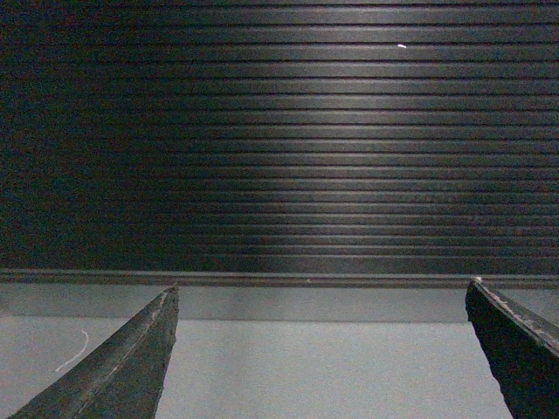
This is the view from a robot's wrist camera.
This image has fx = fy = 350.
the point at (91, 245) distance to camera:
63 cm
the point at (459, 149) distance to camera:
56 cm
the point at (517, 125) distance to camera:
54 cm
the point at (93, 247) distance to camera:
63 cm
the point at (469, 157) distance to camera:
56 cm
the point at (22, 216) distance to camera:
60 cm
